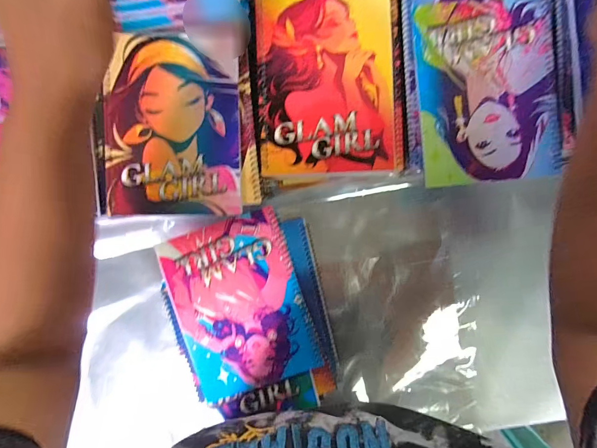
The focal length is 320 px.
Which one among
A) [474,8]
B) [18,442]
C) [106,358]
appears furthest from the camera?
[106,358]

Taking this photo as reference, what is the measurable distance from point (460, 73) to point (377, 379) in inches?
14.69

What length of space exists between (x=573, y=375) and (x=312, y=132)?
0.311 metres

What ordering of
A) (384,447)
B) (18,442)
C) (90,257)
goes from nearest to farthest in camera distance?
(18,442) < (384,447) < (90,257)

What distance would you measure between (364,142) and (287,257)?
0.511ft

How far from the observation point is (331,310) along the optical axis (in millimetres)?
413

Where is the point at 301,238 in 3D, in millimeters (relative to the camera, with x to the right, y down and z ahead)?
(4, 19, 413)

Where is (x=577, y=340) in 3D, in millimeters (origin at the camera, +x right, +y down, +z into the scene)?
(211, 88, 237)

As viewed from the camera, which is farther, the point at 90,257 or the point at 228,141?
the point at 228,141

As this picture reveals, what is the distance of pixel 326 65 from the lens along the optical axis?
1.185 ft

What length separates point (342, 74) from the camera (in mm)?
361

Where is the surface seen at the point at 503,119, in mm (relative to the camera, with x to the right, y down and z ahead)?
(224, -113, 354)

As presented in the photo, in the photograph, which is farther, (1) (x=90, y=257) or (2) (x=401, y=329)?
(2) (x=401, y=329)

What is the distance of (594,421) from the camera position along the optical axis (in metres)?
0.194

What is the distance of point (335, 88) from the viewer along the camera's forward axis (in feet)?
1.183

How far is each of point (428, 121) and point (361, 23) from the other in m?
0.130

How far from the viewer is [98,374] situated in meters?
0.414

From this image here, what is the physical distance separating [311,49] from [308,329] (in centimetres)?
31.5

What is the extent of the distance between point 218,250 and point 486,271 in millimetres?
347

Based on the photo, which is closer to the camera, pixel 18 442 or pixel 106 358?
pixel 18 442

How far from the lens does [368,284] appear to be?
418 mm

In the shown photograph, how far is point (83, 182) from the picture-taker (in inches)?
8.64

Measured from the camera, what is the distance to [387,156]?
35.6 centimetres
